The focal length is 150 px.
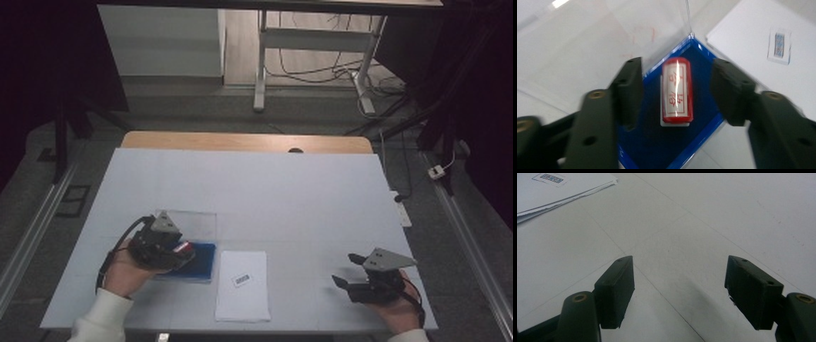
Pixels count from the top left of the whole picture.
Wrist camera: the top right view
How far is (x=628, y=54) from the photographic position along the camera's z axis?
0.173 metres

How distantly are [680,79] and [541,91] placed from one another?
152 mm

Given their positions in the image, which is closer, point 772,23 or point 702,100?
point 702,100

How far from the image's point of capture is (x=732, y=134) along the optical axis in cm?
14.9

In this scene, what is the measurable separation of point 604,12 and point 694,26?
11.3 centimetres

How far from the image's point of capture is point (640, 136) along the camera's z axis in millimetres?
134

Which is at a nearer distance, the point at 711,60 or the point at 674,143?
the point at 674,143

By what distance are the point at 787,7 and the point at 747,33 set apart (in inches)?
2.75

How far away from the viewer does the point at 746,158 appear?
0.143 metres

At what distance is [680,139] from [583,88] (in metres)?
0.113

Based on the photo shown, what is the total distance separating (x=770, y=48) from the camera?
173 mm

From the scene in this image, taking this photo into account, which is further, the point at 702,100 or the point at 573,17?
the point at 573,17

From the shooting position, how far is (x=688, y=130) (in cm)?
13.6

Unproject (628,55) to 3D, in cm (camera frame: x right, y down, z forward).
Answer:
(-4.3, -3.3, 17.3)

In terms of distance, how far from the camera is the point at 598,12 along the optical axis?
188mm

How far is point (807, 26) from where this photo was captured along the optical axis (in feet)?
0.595

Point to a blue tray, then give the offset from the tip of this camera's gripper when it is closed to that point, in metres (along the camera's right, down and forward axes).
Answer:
[700, 116], offset (0.026, 0.034, 0.032)

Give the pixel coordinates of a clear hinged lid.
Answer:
(622, 32)

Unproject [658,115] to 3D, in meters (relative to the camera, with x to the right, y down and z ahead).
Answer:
(-0.007, 0.028, 0.140)
